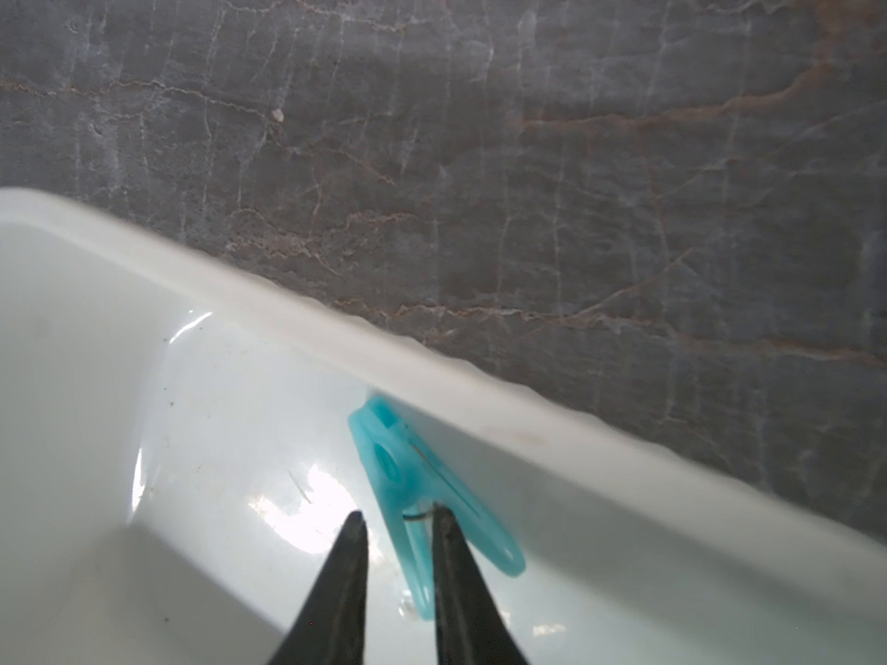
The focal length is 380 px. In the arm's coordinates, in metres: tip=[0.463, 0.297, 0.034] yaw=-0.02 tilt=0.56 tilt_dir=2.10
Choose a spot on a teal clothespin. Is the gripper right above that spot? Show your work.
Teal clothespin: at (388, 461)
Where the gripper would land: (400, 524)
Offset right in the picture ≈ -0.003 m
Offset up in the picture ≈ 0.016 m
Picture right, in the arm's axes = (cos(yaw), sin(yaw)) = (cos(-0.02), sin(-0.02)) = (1.000, -0.020)
Picture up, in the arm's axes = (-sin(yaw), cos(yaw)) = (0.020, 1.000)
Move = offset right × picture right + offset up × picture up = -0.003 × (1.000, -0.020) + 0.016 × (0.020, 1.000) = (-0.003, 0.016) m
Target = tip + move = (0.463, 0.297) + (-0.003, 0.016) = (0.460, 0.313) m
Length of the move = √((-0.003)² + 0.016²) = 0.016 m
Lined up (within 0.02 m)? 0.016 < 0.02, so yes
